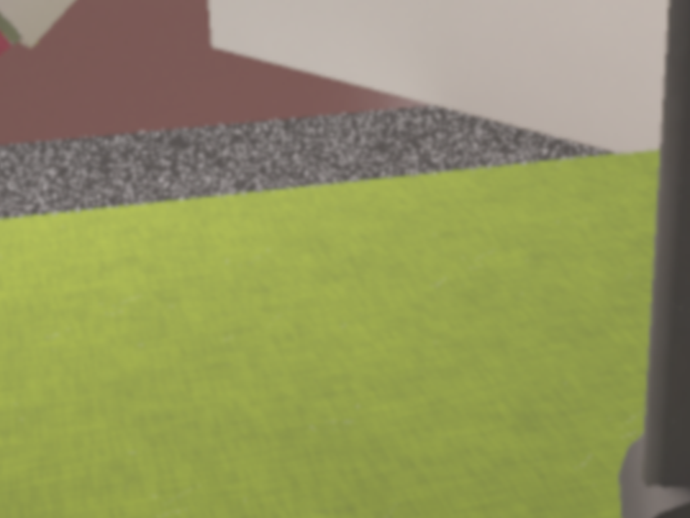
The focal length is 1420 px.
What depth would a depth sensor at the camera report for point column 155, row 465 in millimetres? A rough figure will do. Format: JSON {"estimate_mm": 881}
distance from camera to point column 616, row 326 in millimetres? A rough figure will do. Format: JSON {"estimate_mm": 1044}
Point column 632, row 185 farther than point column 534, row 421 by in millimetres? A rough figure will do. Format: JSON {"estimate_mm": 416}
